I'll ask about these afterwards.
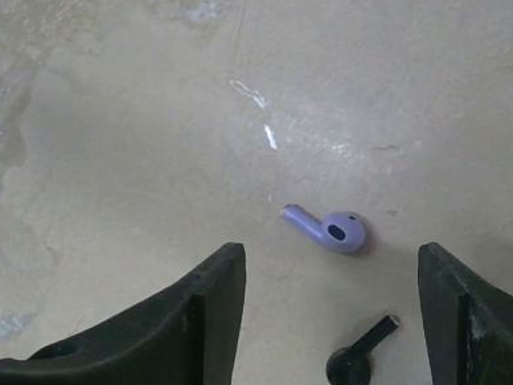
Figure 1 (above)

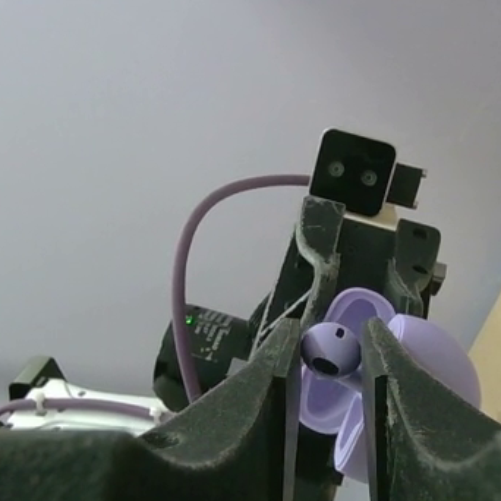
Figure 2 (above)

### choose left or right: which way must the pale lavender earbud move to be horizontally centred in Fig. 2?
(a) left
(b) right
a

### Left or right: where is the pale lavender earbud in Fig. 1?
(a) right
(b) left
a

